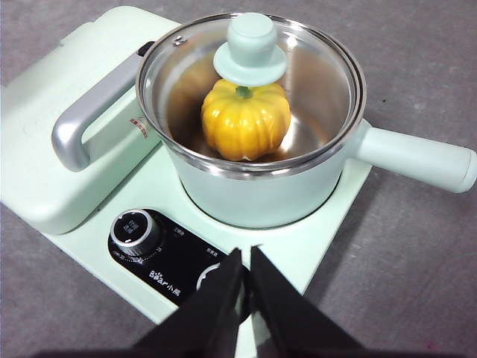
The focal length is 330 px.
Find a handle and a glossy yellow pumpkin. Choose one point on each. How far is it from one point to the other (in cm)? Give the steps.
Handle: at (444, 165), depth: about 22.5 cm
Glossy yellow pumpkin: at (246, 119), depth: about 27.8 cm
Offset across the image: about 13.8 cm
Depth offset = 27.8 - 22.5 = 5.3 cm
Total distance = sqrt(offset across the image^2 + depth offset^2) = sqrt(13.8^2 + 5.3^2) = 14.8 cm
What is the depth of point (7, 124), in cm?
31.0
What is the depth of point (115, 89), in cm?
27.2
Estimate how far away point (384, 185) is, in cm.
35.3
